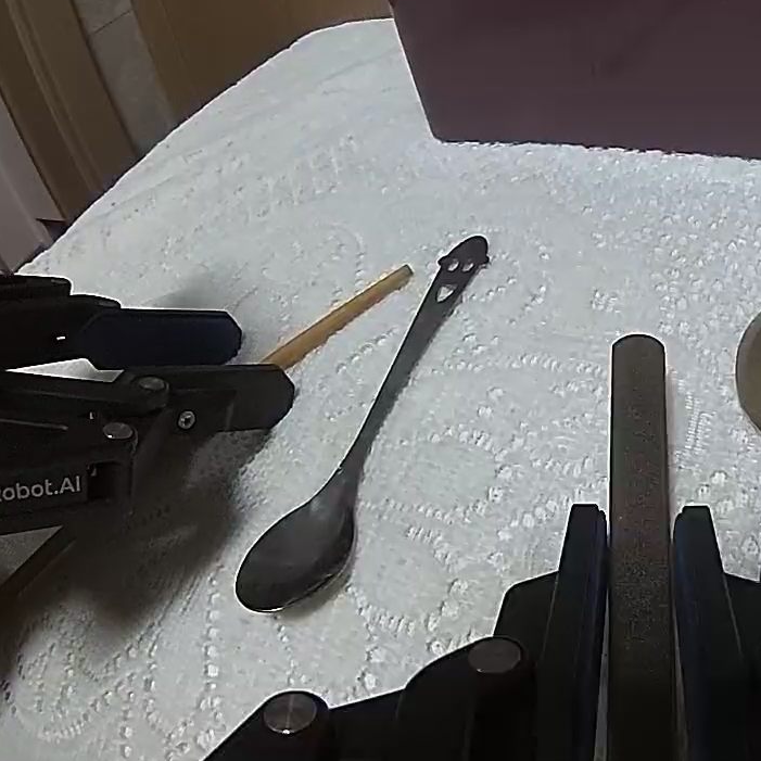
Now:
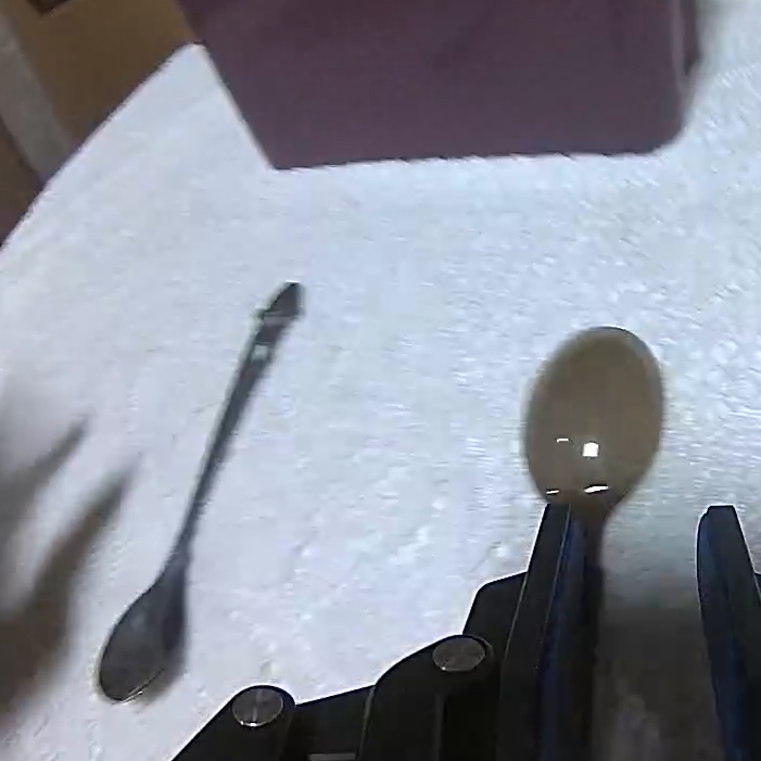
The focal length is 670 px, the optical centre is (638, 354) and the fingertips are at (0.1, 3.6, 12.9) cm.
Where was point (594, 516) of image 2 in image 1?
out of view
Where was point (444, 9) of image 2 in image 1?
[648, 10]
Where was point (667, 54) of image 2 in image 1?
out of view
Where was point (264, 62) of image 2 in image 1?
[447, 34]
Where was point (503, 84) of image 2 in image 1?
[694, 86]
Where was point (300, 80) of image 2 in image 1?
[482, 57]
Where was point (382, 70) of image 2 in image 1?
[576, 57]
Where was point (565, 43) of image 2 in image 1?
[759, 58]
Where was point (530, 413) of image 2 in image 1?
[740, 363]
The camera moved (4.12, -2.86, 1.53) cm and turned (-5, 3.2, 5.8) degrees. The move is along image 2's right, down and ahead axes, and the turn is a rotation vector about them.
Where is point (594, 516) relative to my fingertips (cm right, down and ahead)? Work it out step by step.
Match in image 1: out of view, so can't triangulate
Estimated depth ≈ 13.8 cm
Right of the camera = (x - centre x) · depth / focal length = (594 - 638) · 13.8 / 670 = -0.9 cm
Down from the camera = (y - centre y) · depth / focal length = (516 - 354) · 13.8 / 670 = 3.3 cm
Offset = (right, down, depth) - fingertips = (-0.9, 3.3, 13.8) - (0.1, 3.6, 12.9) = (-1.0, -0.3, 0.9) cm
Between the fingers? maybe
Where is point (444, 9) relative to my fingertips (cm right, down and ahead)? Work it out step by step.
Match in image 1: (648, 10)
Lens distortion: too large to triangulate
Estimated depth ≈ 17.5 cm
Right of the camera ≈ -5.8 cm
Down from the camera ≈ -10.3 cm
Offset = (right, down, depth) - fingertips = (-5.8, -10.3, 17.5) - (0.1, 3.6, 12.9) = (-5.9, -13.9, 4.6) cm
Between the fingers? no
